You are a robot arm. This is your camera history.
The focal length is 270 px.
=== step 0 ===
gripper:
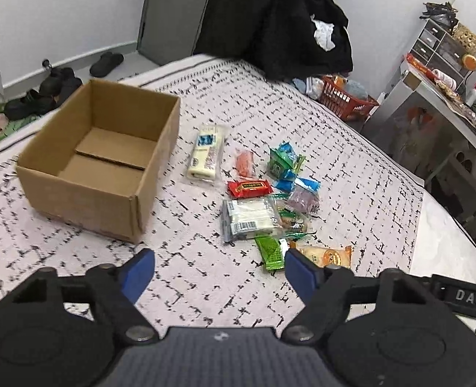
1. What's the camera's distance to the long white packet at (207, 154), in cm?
42 cm.
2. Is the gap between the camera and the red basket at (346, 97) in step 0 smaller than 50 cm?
No.
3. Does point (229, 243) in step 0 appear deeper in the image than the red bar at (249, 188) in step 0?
No.
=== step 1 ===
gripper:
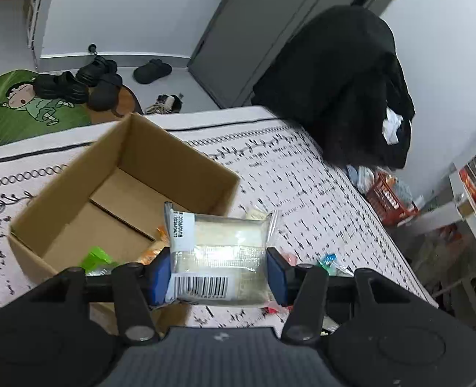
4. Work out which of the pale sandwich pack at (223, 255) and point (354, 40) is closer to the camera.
The pale sandwich pack at (223, 255).
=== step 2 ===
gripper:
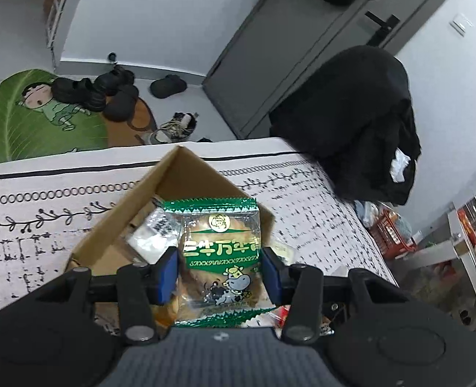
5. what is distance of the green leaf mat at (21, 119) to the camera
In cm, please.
75 cm.
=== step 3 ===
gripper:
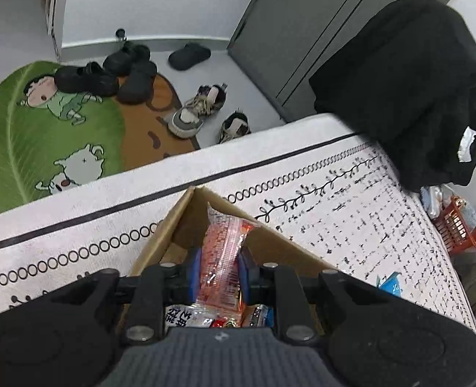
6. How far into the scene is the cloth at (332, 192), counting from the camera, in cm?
40 cm.
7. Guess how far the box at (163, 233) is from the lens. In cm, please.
17 cm.
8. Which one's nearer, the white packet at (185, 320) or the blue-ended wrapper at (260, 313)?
The white packet.
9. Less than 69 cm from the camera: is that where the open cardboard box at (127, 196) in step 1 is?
Yes.
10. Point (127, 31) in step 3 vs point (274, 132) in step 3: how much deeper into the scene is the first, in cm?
57 cm.
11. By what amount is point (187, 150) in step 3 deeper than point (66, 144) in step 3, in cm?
21 cm.
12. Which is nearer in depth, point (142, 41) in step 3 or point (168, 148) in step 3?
Point (168, 148) in step 3.
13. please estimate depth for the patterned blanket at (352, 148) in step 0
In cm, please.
61 cm.
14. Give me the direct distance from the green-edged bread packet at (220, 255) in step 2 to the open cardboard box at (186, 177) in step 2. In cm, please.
23 cm.
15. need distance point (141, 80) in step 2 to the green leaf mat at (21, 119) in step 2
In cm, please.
72 cm.
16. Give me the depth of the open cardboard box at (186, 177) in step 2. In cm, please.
35 cm.
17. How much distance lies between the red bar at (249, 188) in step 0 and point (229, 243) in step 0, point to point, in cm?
10 cm.
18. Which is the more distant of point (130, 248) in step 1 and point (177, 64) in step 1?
Point (177, 64) in step 1.
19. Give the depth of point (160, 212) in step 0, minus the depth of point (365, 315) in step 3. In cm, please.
30 cm.
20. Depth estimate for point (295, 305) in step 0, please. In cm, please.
32 cm.
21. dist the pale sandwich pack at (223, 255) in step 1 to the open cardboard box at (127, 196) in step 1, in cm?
23 cm.
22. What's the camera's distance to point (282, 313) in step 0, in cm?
31 cm.
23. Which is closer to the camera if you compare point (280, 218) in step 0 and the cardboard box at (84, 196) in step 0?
The cardboard box at (84, 196) in step 0.
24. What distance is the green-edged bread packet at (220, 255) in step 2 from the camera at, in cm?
14 cm.
